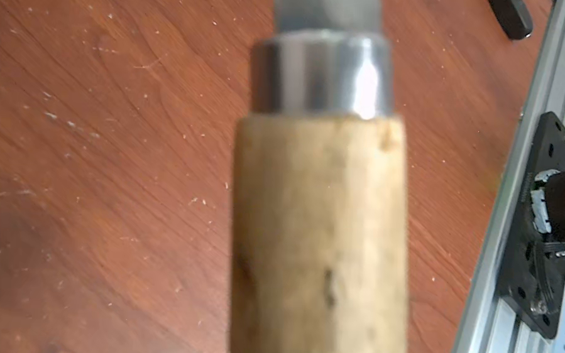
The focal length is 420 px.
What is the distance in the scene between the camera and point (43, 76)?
195 mm

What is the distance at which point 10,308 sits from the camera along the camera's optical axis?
179mm

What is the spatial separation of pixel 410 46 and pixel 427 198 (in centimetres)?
11.4

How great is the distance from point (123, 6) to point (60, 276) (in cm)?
12.4

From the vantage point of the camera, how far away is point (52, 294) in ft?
0.61

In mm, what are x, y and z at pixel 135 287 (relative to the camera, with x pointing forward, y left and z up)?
(202, 65, -46)

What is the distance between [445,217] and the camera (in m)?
0.31

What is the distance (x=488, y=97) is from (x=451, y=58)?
5.2 cm

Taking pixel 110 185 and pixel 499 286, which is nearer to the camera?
pixel 110 185

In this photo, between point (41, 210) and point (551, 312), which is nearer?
point (41, 210)

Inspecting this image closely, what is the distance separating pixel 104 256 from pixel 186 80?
0.297 feet

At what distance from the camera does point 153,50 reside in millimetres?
221

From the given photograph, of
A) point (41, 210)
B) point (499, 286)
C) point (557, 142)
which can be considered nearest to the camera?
point (41, 210)

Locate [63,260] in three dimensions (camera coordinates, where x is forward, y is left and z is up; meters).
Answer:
(0.189, 0.091, -0.032)

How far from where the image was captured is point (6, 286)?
0.587ft

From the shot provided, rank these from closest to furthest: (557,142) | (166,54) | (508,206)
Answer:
(166,54), (508,206), (557,142)

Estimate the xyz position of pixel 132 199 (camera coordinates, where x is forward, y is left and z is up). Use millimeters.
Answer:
(206, 69, -9)

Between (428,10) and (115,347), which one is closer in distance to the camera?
(115,347)

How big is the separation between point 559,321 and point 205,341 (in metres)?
0.30

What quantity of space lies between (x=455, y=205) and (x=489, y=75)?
0.13 metres

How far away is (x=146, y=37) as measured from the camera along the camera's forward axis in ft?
0.72

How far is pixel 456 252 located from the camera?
0.31 metres

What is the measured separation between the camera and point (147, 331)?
201mm
